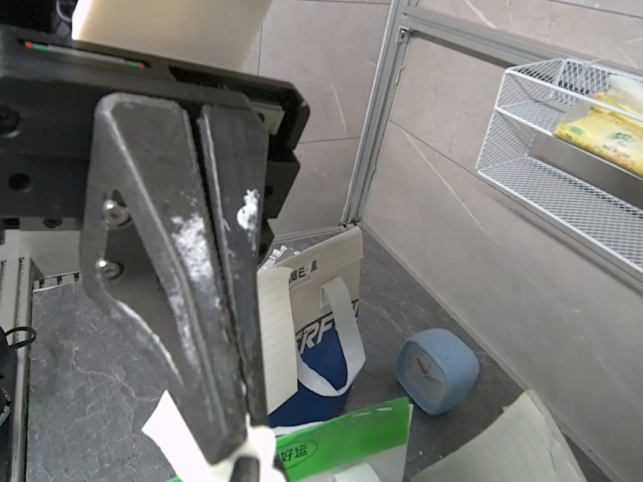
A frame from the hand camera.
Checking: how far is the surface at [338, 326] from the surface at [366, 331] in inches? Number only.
10.4
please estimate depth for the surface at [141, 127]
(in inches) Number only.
3.5
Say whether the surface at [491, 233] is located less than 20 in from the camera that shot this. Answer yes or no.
No
